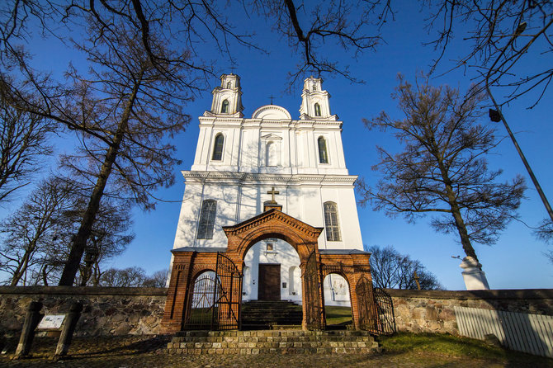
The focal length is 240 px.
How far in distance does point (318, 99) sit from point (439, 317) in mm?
21925

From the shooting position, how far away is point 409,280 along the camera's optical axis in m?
39.4

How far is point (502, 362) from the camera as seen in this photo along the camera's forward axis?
17.6 feet

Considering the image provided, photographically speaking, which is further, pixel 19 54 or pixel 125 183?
pixel 125 183

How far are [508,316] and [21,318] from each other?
13.6 m

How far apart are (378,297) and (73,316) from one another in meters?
8.95

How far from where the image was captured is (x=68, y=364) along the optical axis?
505cm

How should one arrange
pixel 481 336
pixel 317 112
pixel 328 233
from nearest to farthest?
pixel 481 336 → pixel 328 233 → pixel 317 112

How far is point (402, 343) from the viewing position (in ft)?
23.0

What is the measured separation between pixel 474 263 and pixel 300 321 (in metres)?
7.21

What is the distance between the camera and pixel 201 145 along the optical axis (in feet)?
68.3

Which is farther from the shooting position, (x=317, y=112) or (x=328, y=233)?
(x=317, y=112)

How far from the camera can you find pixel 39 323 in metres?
5.92

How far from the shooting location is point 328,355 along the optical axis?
6309mm

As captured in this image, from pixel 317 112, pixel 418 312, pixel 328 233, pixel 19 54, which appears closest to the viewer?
pixel 19 54

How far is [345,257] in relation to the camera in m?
9.14

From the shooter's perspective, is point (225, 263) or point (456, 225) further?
point (456, 225)

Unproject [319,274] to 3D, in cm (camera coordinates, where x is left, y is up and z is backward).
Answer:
(-148, -315, -838)

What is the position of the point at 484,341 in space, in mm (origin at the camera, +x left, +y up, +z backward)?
(-5758, -4361, -6660)

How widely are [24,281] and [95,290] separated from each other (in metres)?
14.5

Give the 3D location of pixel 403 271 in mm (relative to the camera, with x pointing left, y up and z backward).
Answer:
(-21468, -14755, -40688)

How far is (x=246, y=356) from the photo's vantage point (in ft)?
20.1

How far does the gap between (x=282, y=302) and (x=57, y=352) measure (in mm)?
10517
